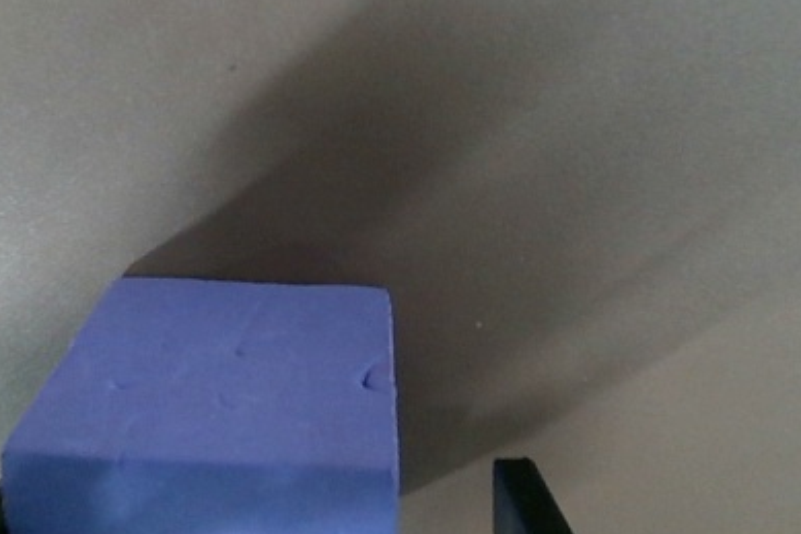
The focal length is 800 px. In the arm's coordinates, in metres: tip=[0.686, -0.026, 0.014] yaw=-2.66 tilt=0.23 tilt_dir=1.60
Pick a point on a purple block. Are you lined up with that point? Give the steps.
Purple block: at (217, 499)
Going straight down, the gripper lands at: (276, 475)
Offset right in the picture ≈ -0.003 m
Offset up in the picture ≈ 0.025 m, after correcting for the viewing angle (in raw pixels, the point is below the landing spot)
Picture right, in the arm's axes = (cos(yaw), sin(yaw)) = (cos(-2.66), sin(-2.66)) = (-0.886, -0.463)
Picture up, in the arm's axes = (-sin(yaw), cos(yaw)) = (0.463, -0.886)
Move = offset right × picture right + offset up × picture up = -0.003 × (-0.886, -0.463) + 0.025 × (0.463, -0.886) = (0.014, -0.021) m
New position = tip + move = (0.686, -0.026) + (0.014, -0.021) = (0.700, -0.047) m
Length of the move = √(0.014² + (-0.021)²) = 0.025 m
Lined up (within 0.02 m)? 0.025 ≥ 0.02, so no
